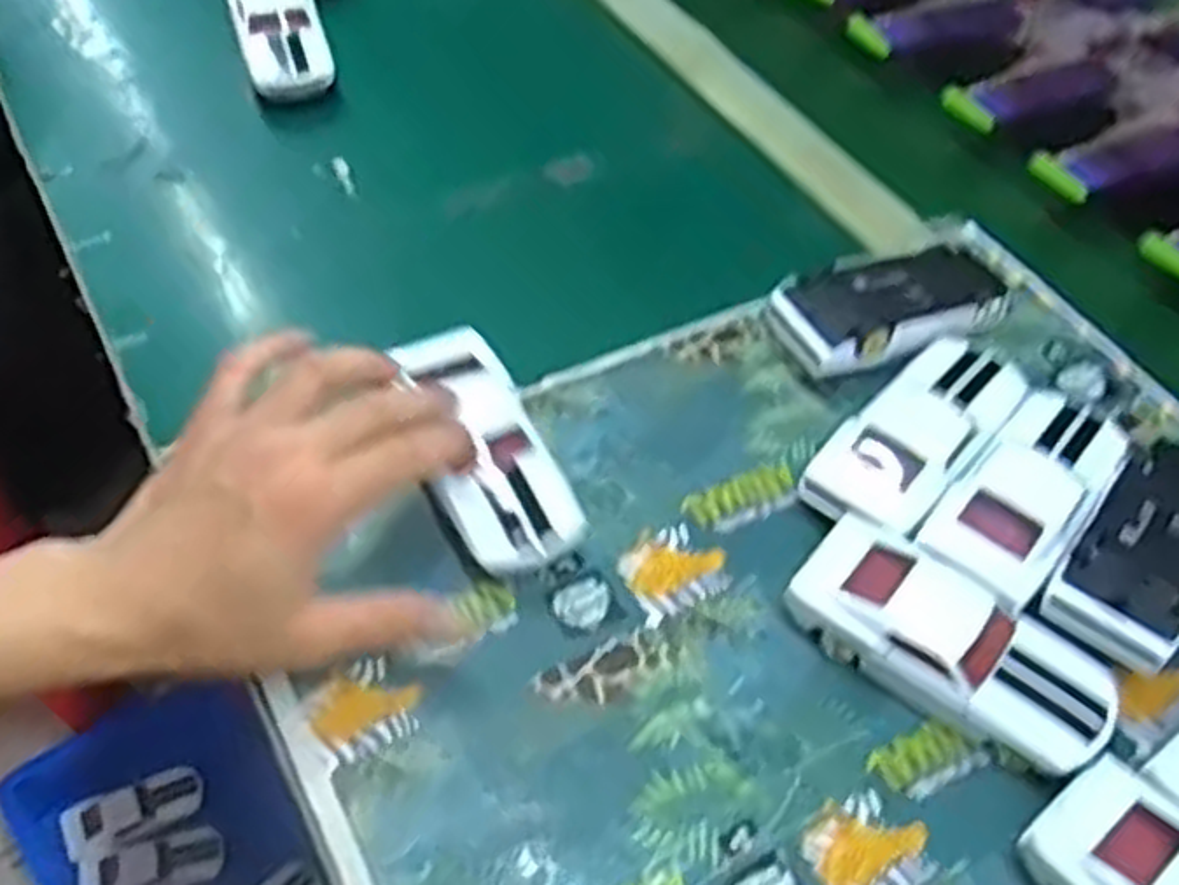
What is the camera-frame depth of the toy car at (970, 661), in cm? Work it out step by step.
Opposite edges: (808, 556), (1107, 744)
Physical size across the view ~ 14.3 cm
Size in pixels = sqrt((1107 - 808)**2 + (744 - 556)**2) = 353 px
Focal length ~ 1150 px
Depth = focal length * physical size / size in pixels = 1150 * 14.3 / 353 = 46.6 cm
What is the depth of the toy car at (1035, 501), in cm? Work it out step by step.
Opposite edges: (1086, 410), (968, 574)
Physical size across the view ~ 9.1 cm
Size in pixels = sqrt((1086 - 968)**2 + (574 - 410)**2) = 202 px
Depth = focal length * physical size / size in pixels = 1150 * 9.1 / 202 = 51.8 cm
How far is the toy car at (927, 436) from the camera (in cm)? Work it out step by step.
Opposite edges: (979, 349), (836, 520)
Physical size across the view ~ 10.4 cm
Size in pixels = sqrt((979 - 836)**2 + (520 - 349)**2) = 223 px
Depth = focal length * physical size / size in pixels = 1150 * 10.4 / 223 = 53.6 cm
